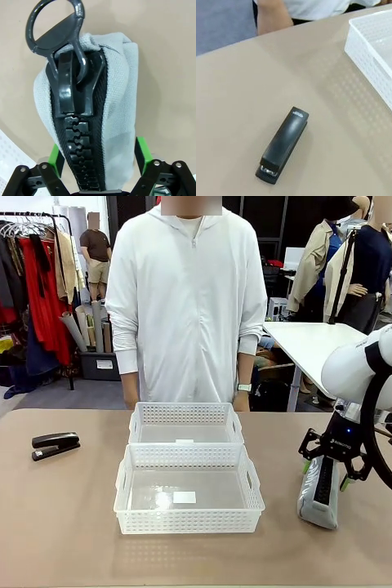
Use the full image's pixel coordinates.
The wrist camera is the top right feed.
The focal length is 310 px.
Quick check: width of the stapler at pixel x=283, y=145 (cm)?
3.3 centimeters.
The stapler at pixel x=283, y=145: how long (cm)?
12.0 centimeters.
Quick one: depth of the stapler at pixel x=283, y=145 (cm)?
42.0 centimeters.
